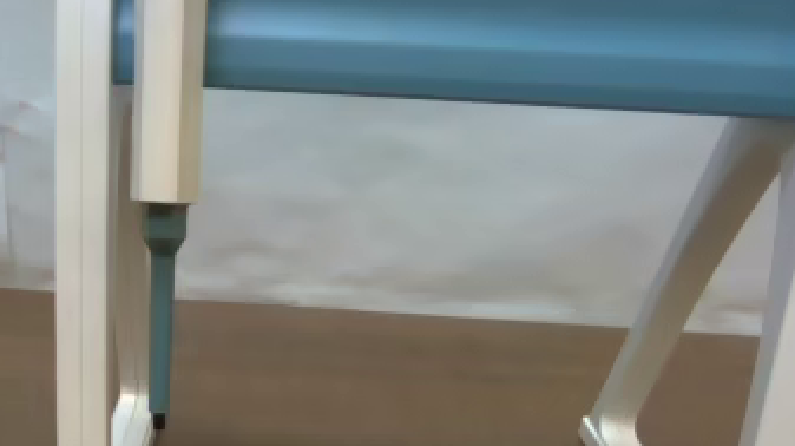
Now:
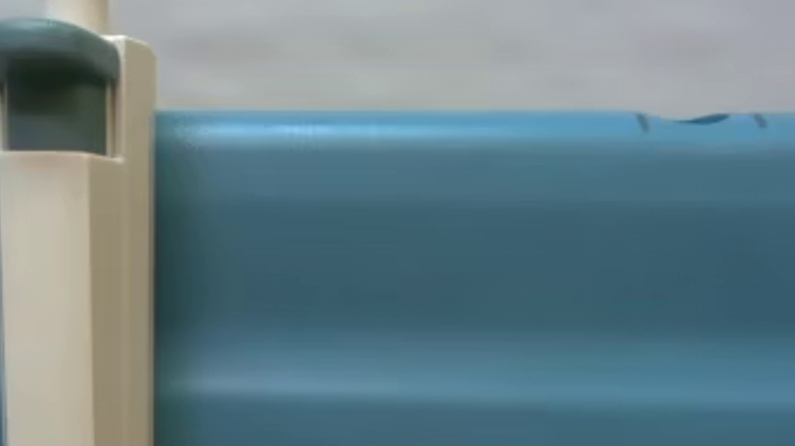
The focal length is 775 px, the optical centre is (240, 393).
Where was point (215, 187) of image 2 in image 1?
out of view
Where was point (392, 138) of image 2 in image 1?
out of view
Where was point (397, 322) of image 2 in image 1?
[335, 4]
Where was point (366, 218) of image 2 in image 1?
out of view
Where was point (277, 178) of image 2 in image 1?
out of view
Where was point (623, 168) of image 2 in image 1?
out of view
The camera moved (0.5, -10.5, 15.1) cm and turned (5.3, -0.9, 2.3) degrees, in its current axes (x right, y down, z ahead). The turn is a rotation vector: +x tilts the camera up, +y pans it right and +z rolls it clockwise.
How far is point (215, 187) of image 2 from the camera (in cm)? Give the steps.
Match in image 1: out of view, so can't triangulate
Estimated depth ≈ 14.4 cm
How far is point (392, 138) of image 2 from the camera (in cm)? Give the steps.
Match in image 1: out of view, so can't triangulate
Estimated depth ≈ 14.0 cm
